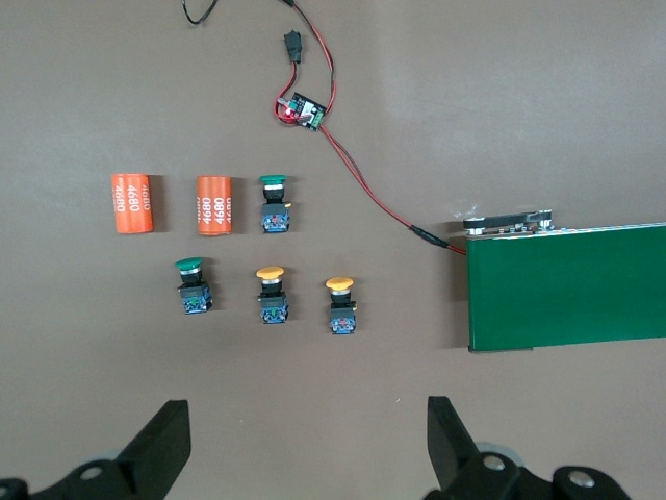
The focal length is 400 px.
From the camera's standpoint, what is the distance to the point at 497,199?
1.857 feet

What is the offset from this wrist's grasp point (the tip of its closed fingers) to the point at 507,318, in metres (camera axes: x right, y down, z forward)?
(0.232, 0.020, 0.358)

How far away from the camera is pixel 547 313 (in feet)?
1.697

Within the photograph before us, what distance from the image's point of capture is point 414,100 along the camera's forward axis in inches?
21.60

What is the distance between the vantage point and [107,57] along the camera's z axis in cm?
55.3

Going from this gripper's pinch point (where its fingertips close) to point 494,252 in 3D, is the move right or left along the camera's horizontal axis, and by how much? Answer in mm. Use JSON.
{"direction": "right", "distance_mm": 211}

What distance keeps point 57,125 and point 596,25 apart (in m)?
0.751

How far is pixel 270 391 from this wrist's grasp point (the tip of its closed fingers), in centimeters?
49.5

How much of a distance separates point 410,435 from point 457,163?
0.421 m

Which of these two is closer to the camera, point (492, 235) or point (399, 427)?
point (492, 235)

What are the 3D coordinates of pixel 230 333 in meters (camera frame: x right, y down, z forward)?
(-0.162, 0.121, 0.615)

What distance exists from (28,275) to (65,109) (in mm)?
256

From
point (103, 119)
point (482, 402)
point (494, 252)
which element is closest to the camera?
point (494, 252)

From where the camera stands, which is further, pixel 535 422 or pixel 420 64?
pixel 535 422

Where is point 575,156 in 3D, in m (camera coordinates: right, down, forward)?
(0.331, -0.135, 0.552)

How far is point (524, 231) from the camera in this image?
0.516m

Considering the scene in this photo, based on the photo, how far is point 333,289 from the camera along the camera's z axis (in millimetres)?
566

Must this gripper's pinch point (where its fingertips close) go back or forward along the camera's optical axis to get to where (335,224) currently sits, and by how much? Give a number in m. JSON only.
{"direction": "forward", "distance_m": 0.418}

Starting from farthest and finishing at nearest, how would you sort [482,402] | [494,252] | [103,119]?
[482,402] > [103,119] > [494,252]

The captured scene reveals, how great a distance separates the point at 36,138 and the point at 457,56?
0.603 meters

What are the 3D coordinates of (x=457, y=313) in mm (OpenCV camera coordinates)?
(179, 86, 595)

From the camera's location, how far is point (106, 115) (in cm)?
56.7

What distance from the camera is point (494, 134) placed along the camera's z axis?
0.552 meters

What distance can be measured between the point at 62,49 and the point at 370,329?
1.926 ft

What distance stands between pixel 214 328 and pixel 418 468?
39.0 cm

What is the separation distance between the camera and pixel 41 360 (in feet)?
2.074
